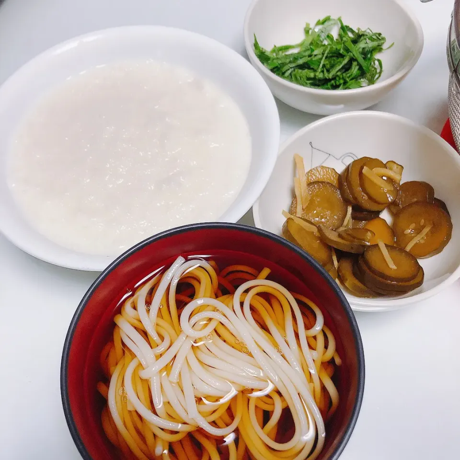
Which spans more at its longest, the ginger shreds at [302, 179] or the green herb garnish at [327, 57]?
green herb garnish
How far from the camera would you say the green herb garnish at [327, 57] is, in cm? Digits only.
35.4
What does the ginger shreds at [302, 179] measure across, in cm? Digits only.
0.4
